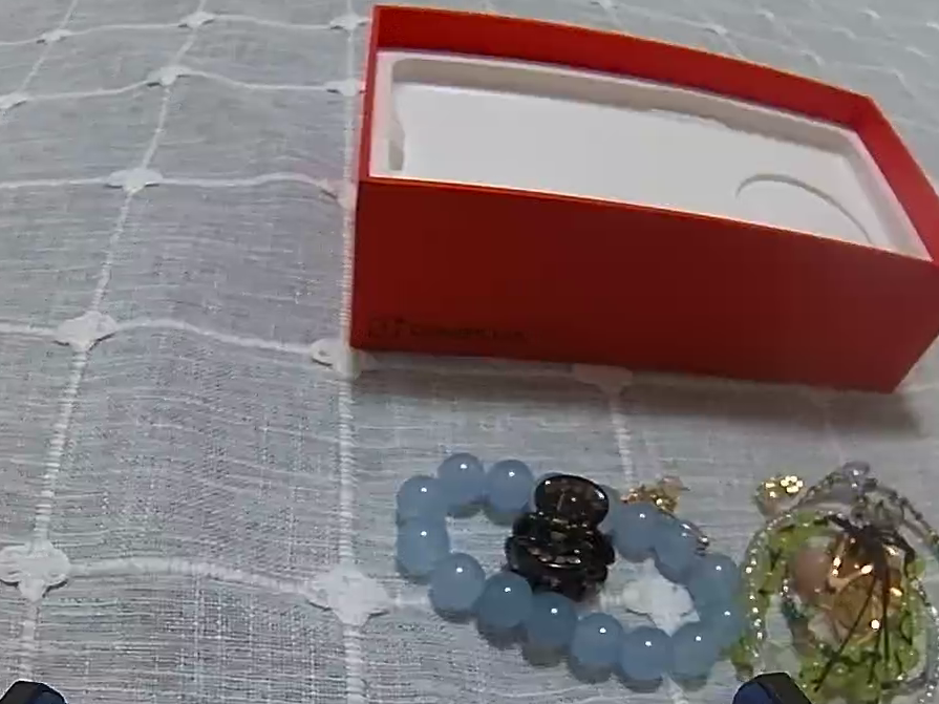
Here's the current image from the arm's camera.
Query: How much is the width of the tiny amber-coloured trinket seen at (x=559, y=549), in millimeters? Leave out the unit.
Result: 23
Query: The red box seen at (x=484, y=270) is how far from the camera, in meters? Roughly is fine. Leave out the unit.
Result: 0.18
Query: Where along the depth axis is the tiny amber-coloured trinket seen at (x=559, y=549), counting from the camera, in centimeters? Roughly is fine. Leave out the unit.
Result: 16
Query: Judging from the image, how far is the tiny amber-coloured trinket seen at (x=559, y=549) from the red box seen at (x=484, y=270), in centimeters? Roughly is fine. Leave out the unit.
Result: 7
